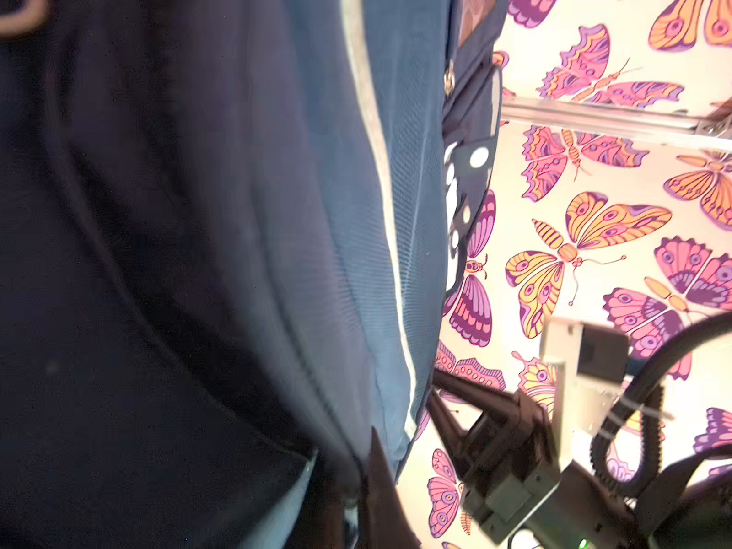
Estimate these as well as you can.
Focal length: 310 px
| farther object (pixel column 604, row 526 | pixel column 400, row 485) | pixel column 400, row 485 |
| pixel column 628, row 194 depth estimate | 0.629 meters |
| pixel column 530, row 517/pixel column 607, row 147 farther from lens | pixel column 607, row 147 |
